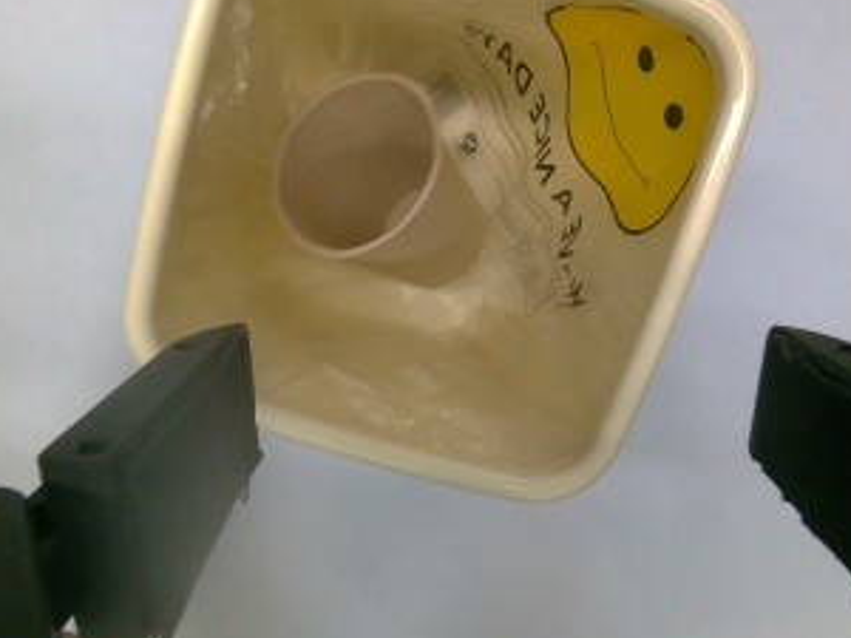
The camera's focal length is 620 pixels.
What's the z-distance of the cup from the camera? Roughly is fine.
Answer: About 311 mm from the camera.
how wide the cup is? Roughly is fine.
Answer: Somewhere near 85 mm.
